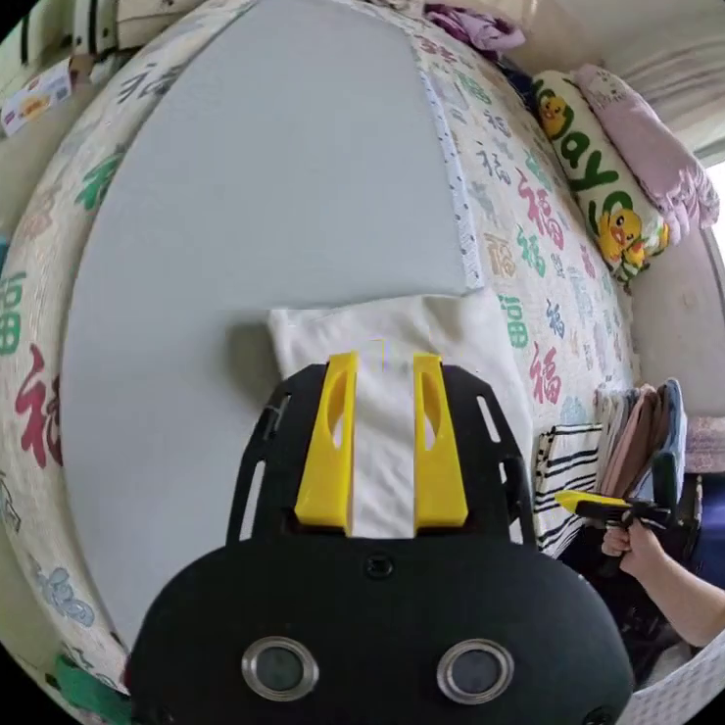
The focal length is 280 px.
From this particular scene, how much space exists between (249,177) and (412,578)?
0.938ft

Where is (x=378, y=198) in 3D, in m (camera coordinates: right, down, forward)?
(0.015, -0.175, 0.263)

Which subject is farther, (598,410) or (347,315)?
(598,410)

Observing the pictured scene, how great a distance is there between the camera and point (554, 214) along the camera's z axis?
501mm

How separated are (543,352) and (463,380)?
0.373m

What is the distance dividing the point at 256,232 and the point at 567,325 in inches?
21.08

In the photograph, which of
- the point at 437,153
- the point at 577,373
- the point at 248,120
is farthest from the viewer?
the point at 577,373

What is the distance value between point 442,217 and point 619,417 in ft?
1.962

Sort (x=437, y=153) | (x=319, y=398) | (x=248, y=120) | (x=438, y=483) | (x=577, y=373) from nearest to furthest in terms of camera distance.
1. (x=438, y=483)
2. (x=319, y=398)
3. (x=248, y=120)
4. (x=437, y=153)
5. (x=577, y=373)

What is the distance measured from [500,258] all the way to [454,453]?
1.236 ft

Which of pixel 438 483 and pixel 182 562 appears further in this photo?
pixel 182 562

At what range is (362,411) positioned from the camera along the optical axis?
0.674ft

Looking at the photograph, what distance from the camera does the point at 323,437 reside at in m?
0.083

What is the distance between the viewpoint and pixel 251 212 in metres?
0.203

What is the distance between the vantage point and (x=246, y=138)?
8.05 inches

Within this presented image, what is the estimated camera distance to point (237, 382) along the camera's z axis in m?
0.186

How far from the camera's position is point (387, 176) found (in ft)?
0.896

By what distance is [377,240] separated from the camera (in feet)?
0.835

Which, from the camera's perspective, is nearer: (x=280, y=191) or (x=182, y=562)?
(x=182, y=562)

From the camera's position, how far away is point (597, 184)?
0.538 metres

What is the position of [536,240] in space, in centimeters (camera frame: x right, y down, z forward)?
(32.5, -22.8, 42.0)

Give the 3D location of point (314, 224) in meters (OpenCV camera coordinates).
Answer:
(-0.045, -0.123, 0.227)

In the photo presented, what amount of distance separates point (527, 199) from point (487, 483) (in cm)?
60.6
